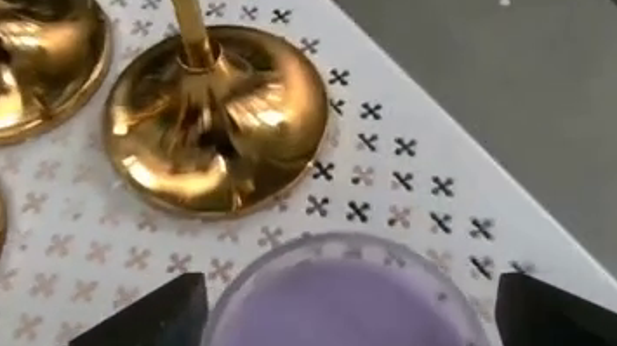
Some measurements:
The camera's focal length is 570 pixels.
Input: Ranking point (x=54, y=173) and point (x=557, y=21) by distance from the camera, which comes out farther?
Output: point (x=557, y=21)
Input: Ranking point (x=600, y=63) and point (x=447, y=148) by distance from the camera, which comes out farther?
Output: point (x=600, y=63)
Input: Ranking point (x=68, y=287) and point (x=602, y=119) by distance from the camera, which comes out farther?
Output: point (x=602, y=119)
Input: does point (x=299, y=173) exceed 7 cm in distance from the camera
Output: yes
